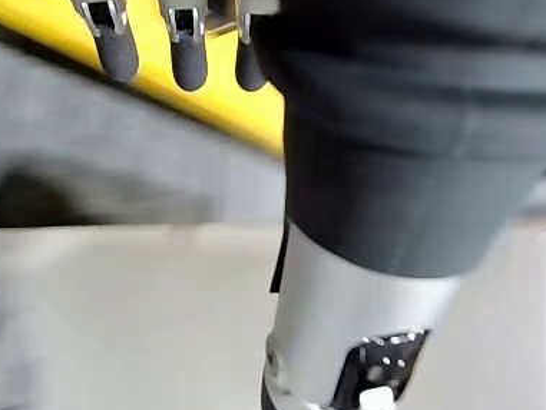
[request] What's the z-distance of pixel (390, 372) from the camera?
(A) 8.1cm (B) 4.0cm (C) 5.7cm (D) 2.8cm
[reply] A
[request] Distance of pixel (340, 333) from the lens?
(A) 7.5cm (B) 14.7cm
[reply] A
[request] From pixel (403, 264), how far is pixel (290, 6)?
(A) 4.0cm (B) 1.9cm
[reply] A
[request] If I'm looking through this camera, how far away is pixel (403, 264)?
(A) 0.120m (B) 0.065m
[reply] B
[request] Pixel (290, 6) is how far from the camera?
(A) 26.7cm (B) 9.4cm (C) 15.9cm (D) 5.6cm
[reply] D
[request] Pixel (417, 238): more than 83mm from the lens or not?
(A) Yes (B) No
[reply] B
